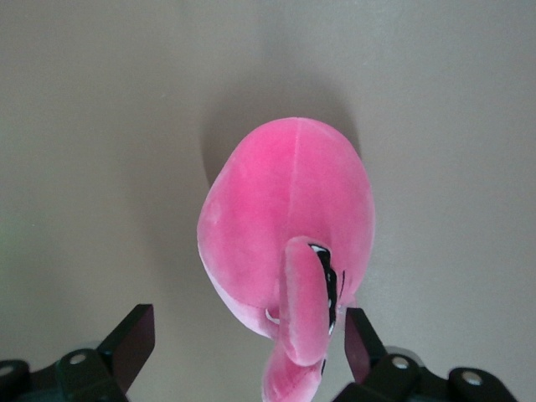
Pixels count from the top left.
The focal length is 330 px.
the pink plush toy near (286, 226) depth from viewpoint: 200 mm.
